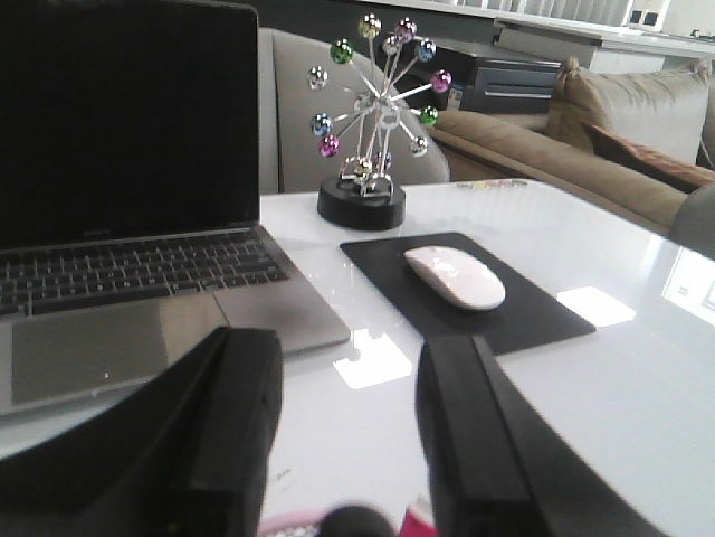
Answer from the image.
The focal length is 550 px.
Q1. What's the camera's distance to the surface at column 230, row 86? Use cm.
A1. Somewhere near 52.0 centimetres.

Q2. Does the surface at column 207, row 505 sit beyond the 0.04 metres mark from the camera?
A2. Yes.

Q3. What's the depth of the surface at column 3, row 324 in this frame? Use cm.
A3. The depth is 37.4 centimetres.

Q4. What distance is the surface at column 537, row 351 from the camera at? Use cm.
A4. Somewhere near 45.0 centimetres.

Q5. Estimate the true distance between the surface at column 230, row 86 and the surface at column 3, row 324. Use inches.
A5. Straight line: 10.9 inches.

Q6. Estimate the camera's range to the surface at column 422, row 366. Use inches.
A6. That's 4.2 inches.

